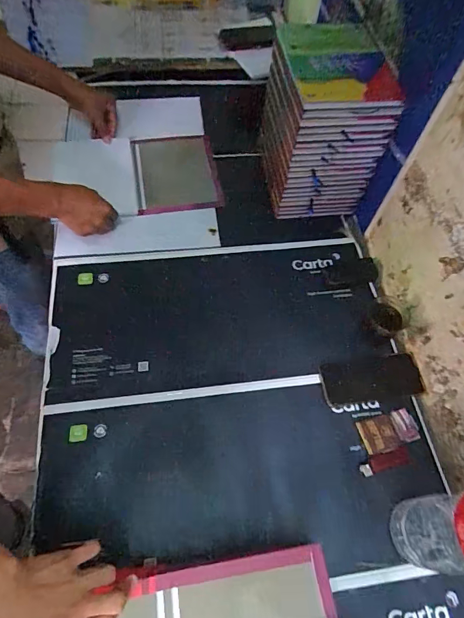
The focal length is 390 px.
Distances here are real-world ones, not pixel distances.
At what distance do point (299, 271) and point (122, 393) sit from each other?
430 millimetres

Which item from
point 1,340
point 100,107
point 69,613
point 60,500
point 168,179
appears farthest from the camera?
point 1,340

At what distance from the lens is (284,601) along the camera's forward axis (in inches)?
17.21

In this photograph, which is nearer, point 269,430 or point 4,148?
point 269,430

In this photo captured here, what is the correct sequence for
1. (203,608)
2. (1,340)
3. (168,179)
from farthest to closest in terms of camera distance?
(1,340), (168,179), (203,608)

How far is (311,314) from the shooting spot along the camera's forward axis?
31.37 inches

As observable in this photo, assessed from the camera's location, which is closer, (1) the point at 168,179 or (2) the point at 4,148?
(2) the point at 4,148

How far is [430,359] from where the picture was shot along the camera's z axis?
671 mm

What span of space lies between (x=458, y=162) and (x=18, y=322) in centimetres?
102.8

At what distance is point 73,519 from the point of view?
0.573 m

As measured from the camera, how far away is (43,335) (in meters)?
1.037

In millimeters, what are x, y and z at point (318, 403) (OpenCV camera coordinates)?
(147, 160, 664)

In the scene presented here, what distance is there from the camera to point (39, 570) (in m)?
0.375

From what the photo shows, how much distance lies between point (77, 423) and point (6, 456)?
0.985m

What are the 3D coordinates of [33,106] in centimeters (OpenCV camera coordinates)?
(-45.5, -46.5, 89.6)

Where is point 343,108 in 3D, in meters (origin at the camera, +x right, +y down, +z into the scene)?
(0.193, -0.348, 0.677)

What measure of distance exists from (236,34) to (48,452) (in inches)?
51.68

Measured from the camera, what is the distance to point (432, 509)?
0.553 meters

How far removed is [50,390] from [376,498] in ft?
1.777

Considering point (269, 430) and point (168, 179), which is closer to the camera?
point (269, 430)

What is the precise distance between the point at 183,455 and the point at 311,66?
789 mm

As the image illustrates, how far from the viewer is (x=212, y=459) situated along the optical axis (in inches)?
24.65

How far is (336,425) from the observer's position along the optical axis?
0.651m
